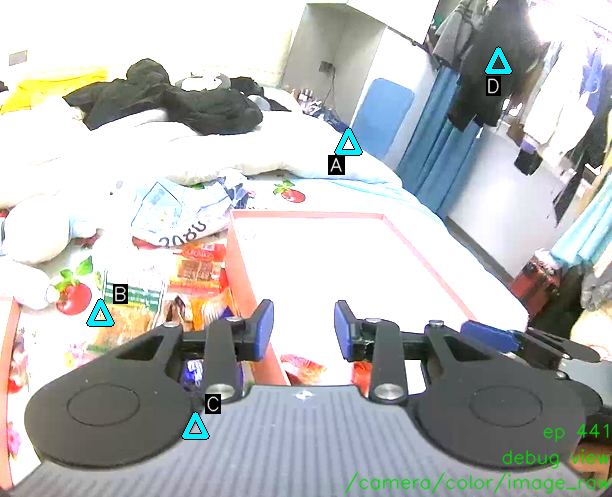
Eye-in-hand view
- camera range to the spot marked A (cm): 107
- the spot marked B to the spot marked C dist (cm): 40
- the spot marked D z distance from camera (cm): 92
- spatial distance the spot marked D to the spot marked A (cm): 89
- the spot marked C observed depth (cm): 5
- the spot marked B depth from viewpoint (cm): 33
